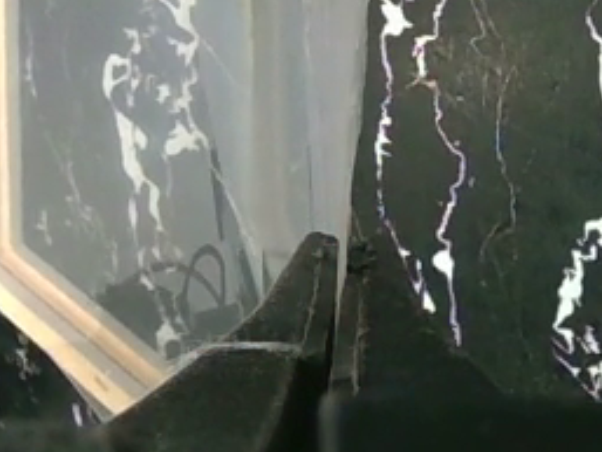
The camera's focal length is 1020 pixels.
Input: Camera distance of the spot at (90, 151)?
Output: I'd estimate 39.5 cm.
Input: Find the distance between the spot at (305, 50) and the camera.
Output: Somewhere near 29.8 cm.
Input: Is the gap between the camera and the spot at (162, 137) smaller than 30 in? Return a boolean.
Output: True
